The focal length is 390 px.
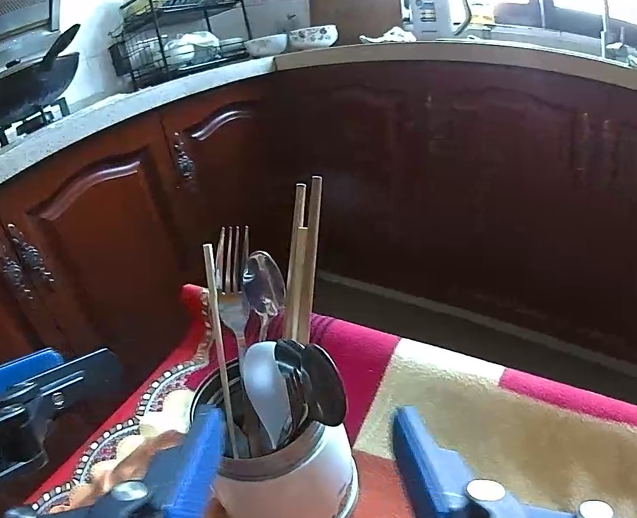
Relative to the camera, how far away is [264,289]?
0.231 m

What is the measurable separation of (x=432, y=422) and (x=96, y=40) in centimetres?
142.0

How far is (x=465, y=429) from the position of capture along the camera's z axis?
10.71 inches

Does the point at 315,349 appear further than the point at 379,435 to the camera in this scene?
No

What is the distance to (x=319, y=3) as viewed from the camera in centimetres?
133.4

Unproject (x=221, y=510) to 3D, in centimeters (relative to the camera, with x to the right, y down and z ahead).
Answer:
(-7.9, 20.3, 26.5)

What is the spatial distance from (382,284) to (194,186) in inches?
25.53

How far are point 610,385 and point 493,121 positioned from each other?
2.440 ft

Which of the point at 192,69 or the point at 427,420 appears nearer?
the point at 427,420

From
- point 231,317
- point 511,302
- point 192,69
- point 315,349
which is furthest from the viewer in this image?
point 192,69

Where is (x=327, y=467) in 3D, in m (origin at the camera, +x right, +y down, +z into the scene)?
(0.006, 0.119, 0.202)

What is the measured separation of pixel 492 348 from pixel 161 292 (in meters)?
0.881

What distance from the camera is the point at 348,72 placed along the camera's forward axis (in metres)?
0.906

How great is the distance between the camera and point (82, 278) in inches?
26.78

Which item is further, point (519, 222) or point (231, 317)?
point (519, 222)

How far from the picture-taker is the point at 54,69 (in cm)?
63.4

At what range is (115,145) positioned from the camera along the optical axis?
69.0 centimetres

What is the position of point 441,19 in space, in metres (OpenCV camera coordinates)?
(0.390, -0.769, 1.027)

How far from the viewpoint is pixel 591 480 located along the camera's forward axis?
21.0 cm

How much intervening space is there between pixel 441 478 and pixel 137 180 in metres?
0.821

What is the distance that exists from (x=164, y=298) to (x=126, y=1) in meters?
1.030

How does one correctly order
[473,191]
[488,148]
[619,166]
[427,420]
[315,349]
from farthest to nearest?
[473,191] → [488,148] → [619,166] → [427,420] → [315,349]

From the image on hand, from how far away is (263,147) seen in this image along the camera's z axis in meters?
1.071
